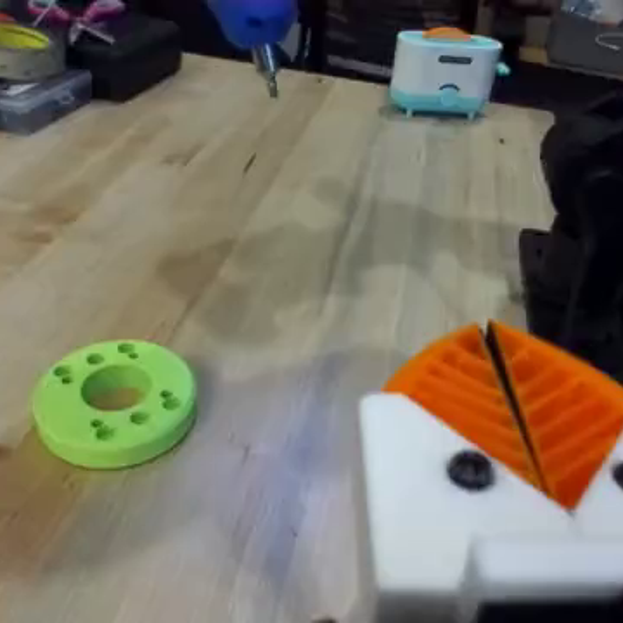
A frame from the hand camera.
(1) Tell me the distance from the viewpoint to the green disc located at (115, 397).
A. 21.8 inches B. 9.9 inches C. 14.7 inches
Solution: C
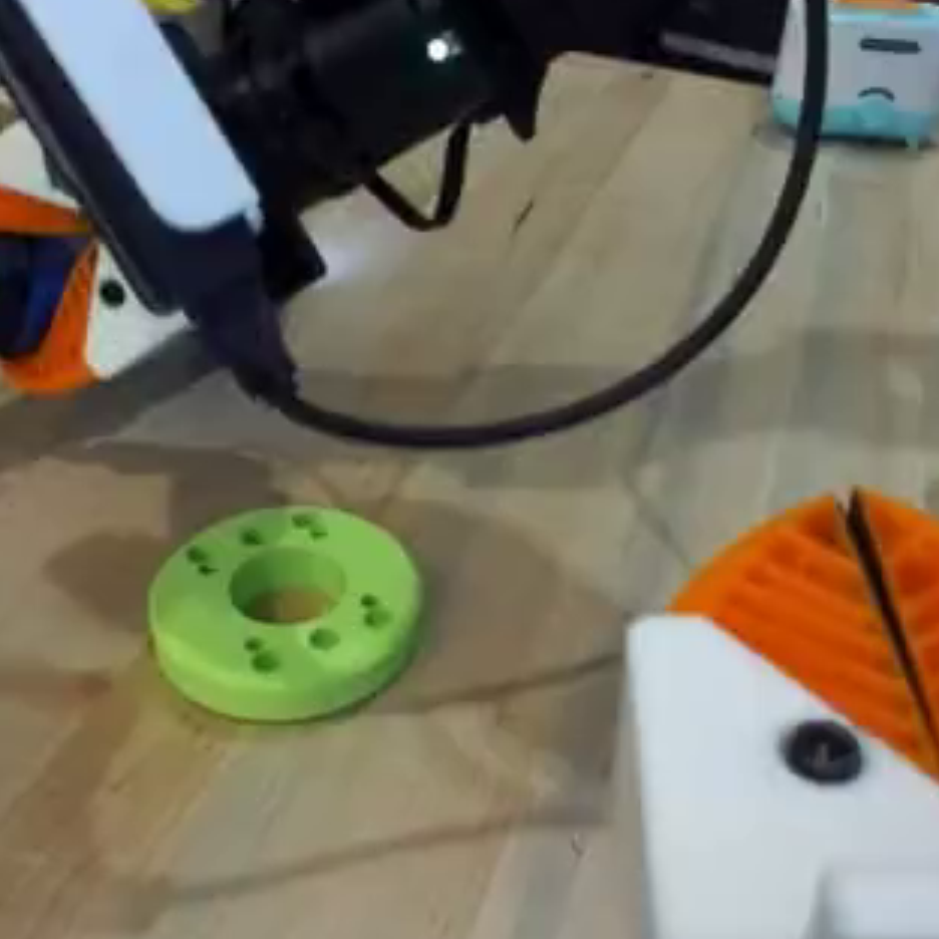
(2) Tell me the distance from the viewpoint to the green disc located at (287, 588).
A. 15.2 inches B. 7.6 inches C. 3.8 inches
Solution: A
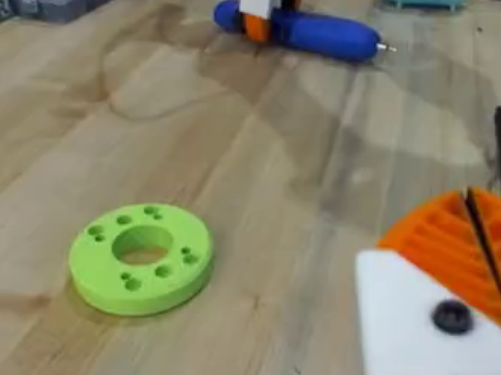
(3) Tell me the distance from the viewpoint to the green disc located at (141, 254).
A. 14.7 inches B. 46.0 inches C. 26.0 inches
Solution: A
